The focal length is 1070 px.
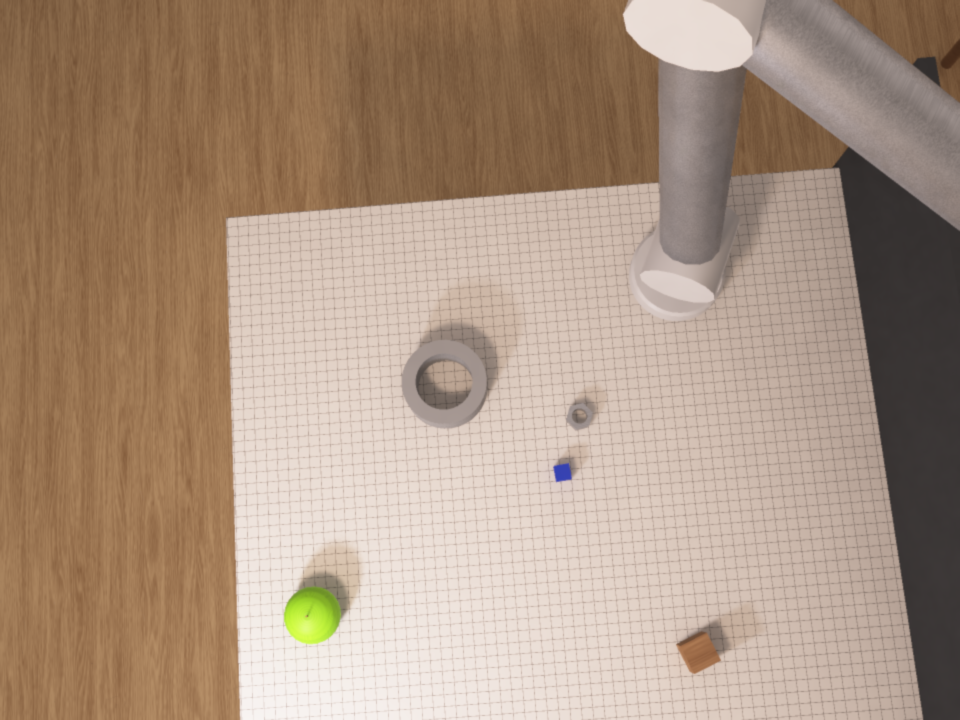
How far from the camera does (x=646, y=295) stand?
1.45 meters

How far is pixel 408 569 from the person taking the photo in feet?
4.65

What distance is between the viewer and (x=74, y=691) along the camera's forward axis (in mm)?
2231

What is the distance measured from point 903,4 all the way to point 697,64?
195.5 centimetres

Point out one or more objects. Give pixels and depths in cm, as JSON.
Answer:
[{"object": "block", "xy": [562, 472], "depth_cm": 141.6}, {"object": "nut", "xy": [585, 411], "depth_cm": 143.8}]

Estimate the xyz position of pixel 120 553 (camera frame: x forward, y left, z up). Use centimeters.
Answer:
(228.6, 77.1, -41.5)

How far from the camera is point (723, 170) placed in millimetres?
1060

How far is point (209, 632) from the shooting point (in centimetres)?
224.7

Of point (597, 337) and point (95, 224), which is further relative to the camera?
point (95, 224)

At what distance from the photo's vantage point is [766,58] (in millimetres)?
791

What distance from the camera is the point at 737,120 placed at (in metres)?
0.98

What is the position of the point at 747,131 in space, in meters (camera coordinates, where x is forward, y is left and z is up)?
(2.435, -0.611, 0.522)

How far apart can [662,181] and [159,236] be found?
159.7 cm

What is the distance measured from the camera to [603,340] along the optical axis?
4.827ft

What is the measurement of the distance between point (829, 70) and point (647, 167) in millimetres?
1657

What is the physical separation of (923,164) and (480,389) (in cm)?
70.7

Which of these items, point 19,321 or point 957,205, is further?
point 19,321

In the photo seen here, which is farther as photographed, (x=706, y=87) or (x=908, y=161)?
(x=706, y=87)
